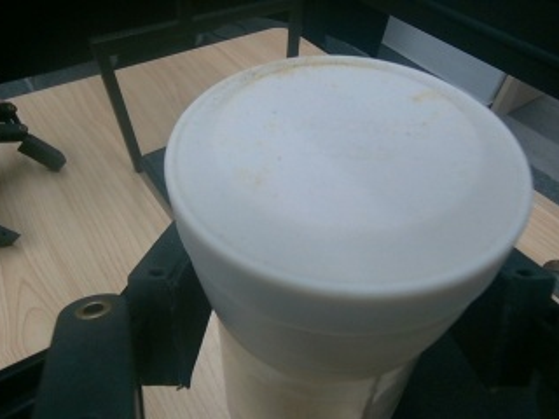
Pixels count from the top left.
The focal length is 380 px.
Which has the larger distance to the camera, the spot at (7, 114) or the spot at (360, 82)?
The spot at (7, 114)
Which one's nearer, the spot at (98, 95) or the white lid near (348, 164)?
The white lid near (348, 164)
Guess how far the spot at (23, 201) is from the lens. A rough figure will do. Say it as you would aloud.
Thirty-six centimetres
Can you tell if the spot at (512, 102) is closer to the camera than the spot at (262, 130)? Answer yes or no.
No
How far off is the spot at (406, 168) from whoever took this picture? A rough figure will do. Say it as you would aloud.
Six centimetres
